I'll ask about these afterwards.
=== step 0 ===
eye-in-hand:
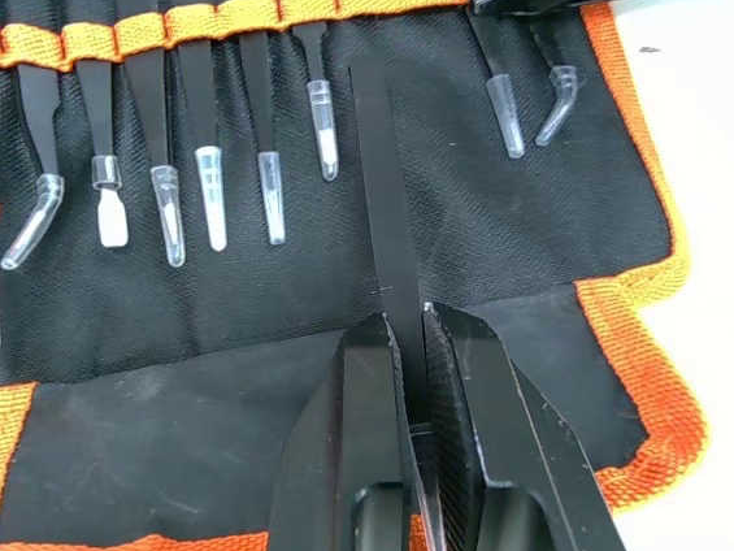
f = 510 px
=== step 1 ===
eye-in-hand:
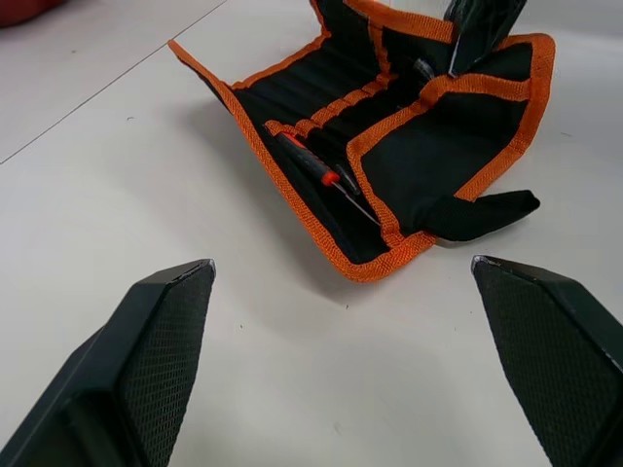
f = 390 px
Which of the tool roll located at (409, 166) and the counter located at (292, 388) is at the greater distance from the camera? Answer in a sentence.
The tool roll is more distant.
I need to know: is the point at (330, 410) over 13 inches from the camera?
no
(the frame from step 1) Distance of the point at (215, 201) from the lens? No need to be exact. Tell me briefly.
Looks like 8 inches.
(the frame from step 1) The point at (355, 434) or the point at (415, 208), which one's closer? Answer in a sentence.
That's the point at (355, 434).
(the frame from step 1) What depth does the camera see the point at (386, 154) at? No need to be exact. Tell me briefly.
8 inches from the camera.
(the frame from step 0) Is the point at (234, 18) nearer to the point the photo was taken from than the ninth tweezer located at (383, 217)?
no
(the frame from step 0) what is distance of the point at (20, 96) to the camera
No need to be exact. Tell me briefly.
Depth: 5 inches.
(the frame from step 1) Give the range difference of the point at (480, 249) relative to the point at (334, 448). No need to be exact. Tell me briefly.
Around 2 inches deeper.
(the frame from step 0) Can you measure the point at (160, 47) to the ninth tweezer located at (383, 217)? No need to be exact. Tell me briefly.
About 3 inches apart.
